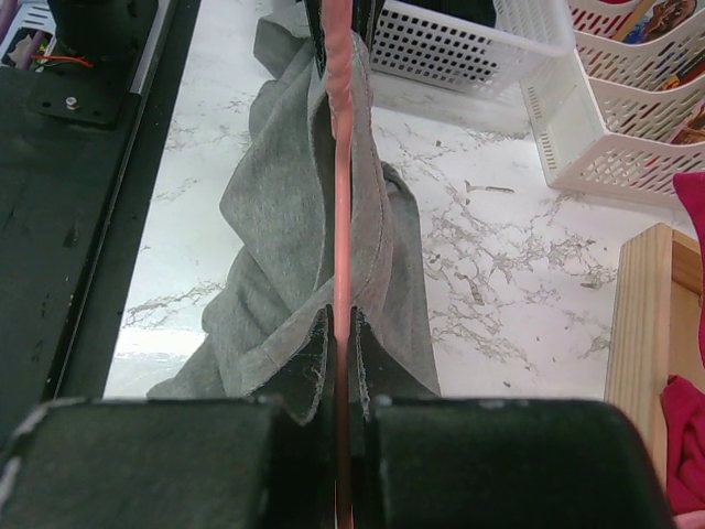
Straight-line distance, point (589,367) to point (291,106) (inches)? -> Looks like 13.8 in.
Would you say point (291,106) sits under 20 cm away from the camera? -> No.
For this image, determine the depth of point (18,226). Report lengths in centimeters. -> 32.5 cm or so.
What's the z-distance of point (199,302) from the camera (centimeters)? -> Looks like 33.7 cm.
